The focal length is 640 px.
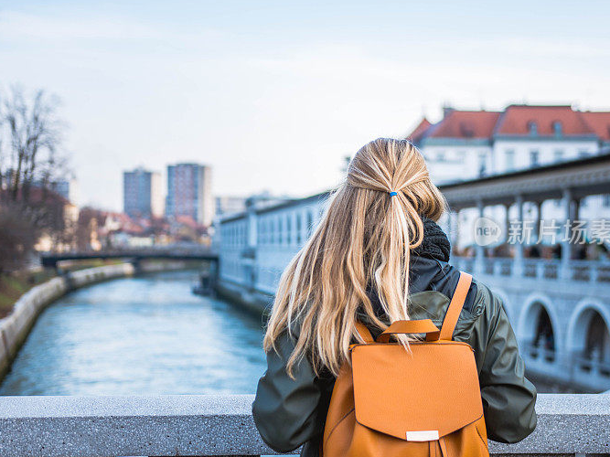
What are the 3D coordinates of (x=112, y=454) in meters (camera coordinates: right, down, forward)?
(-0.68, 0.80, 2.28)

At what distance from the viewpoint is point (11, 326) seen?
1024 inches

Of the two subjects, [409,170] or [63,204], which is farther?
[63,204]

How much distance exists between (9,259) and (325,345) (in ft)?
102

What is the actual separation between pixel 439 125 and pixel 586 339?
38.4 meters

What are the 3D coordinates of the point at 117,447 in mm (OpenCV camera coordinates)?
(-664, 776, 2278)

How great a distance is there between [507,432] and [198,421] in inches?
42.5

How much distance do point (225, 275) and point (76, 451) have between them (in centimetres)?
6212

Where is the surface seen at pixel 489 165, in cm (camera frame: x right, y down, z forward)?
(1626, -551, 5641)

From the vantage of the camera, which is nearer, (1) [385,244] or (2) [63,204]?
(1) [385,244]

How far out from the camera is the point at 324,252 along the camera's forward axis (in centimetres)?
176

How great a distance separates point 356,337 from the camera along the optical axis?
168cm

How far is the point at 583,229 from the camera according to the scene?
1623 cm

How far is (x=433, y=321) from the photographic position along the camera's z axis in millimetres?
1683

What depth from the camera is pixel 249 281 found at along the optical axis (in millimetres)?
52430

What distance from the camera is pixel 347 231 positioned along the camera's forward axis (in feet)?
5.82

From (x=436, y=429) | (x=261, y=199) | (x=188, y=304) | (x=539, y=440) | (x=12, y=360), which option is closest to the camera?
(x=436, y=429)

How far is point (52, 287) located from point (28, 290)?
11.7 m

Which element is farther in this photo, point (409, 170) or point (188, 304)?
point (188, 304)

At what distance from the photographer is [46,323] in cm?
3642

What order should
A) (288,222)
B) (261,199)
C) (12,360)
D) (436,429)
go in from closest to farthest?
(436,429) < (12,360) < (288,222) < (261,199)

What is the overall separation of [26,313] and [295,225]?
53.1ft

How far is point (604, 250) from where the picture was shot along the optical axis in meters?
21.2
